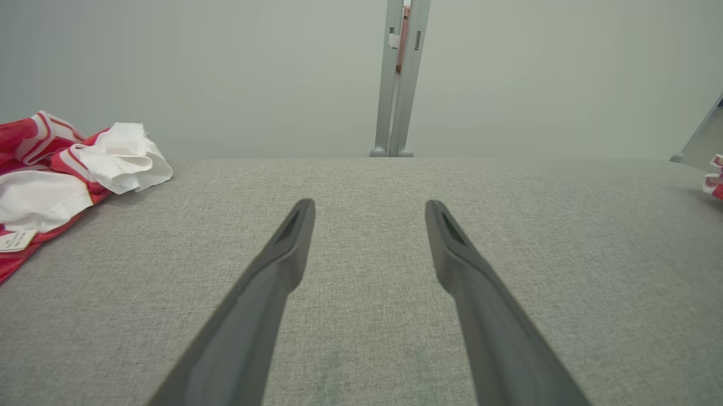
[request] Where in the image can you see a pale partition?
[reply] (226, 73)
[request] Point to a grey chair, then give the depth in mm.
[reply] Not in this picture.
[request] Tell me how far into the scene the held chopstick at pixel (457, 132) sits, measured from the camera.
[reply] Not in the image.
